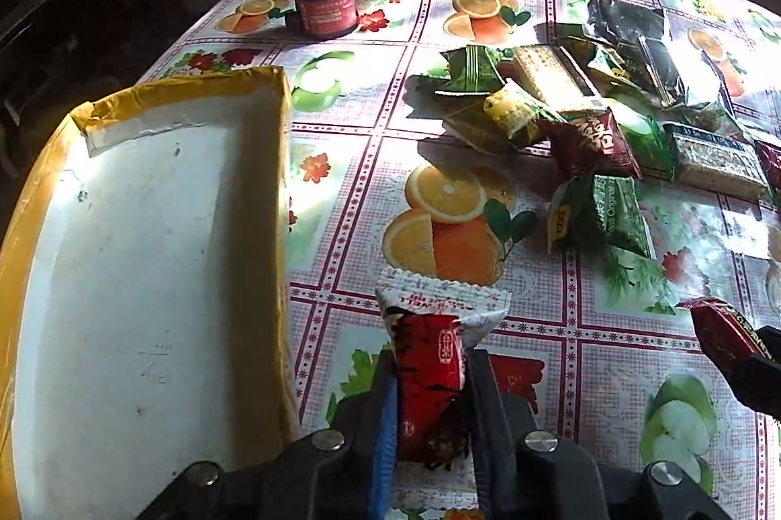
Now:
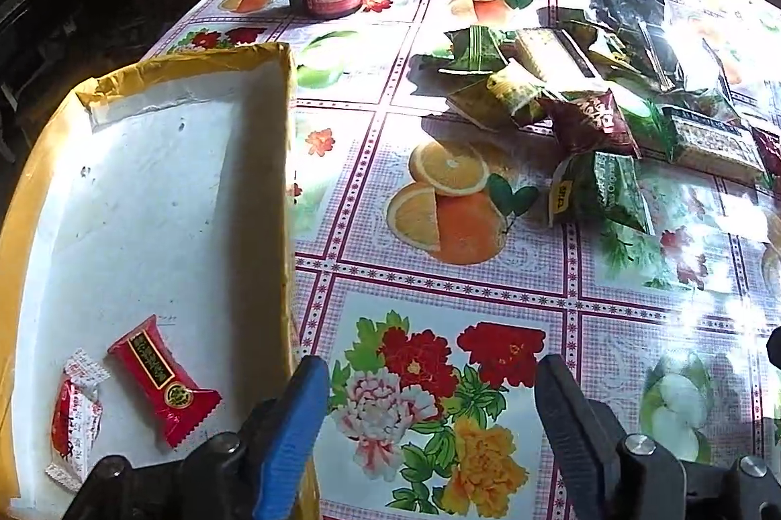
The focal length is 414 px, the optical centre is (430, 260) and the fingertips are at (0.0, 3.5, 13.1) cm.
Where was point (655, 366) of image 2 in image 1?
[656, 393]
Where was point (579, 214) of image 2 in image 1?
[578, 239]
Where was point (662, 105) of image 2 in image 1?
[663, 122]
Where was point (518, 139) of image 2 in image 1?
[516, 163]
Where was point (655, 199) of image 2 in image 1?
[656, 220]
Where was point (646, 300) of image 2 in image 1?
[647, 326]
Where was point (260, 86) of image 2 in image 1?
[255, 111]
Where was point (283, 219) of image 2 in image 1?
[277, 250]
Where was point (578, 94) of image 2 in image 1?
[577, 114]
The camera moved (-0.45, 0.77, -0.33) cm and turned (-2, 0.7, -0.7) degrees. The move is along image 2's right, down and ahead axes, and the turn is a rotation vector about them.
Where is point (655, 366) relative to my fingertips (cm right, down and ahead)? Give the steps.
In image 1: (656, 393)
Lens distortion: too large to triangulate
Estimated depth ≈ 18.3 cm
Right of the camera ≈ 11.4 cm
Down from the camera ≈ 5.4 cm
Offset = (right, down, depth) - fingertips = (11.4, 5.4, 18.3) - (0.0, 3.5, 13.1) = (11.4, 1.9, 5.2) cm
If I closed now, would that point be between the fingertips? no
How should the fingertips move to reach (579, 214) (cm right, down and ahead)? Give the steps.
In image 1: (578, 239)
Lens distortion: too large to triangulate
Estimated depth ≈ 21.1 cm
Right of the camera ≈ 8.0 cm
Down from the camera ≈ -2.5 cm
Offset = (right, down, depth) - fingertips = (8.0, -2.5, 21.1) - (0.0, 3.5, 13.1) = (8.0, -6.0, 8.0) cm
If I closed now, would that point be between the fingertips? no
